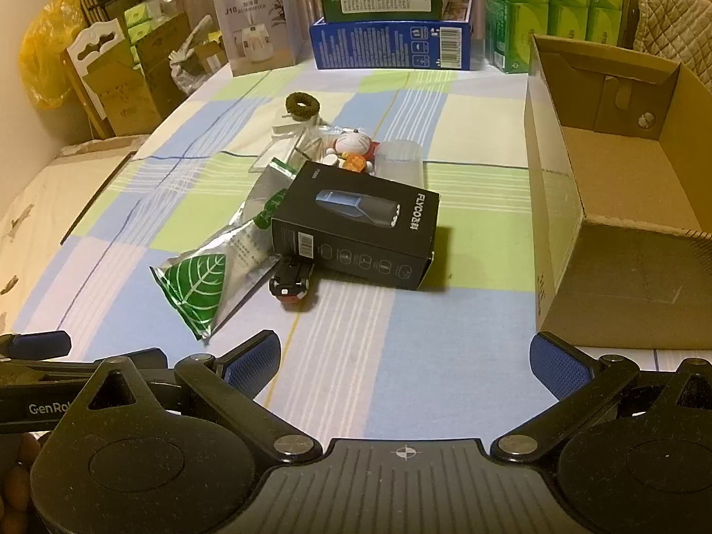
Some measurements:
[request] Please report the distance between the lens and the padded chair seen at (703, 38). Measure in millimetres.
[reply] Close to 527 millimetres.
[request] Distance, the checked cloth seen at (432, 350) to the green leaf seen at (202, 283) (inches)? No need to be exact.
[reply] Approximately 8 inches.
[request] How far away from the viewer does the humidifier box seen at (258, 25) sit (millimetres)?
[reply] It's 589 millimetres away.
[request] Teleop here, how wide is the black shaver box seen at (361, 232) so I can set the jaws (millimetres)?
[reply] Maybe 88 millimetres.
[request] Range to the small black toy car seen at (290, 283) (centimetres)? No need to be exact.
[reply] 30 centimetres, roughly.
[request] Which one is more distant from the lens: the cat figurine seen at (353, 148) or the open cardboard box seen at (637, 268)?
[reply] Probably the cat figurine.
